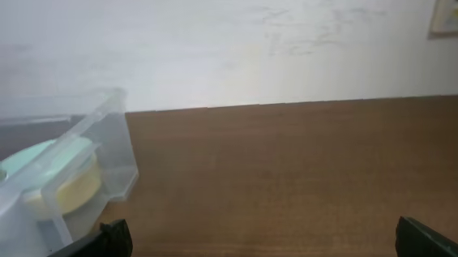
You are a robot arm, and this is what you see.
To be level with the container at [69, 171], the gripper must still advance 14 centimetres.
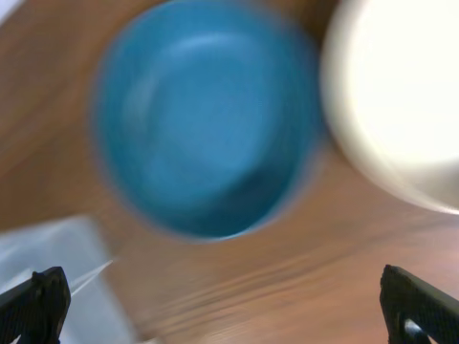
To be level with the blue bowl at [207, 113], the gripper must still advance 24 centimetres.
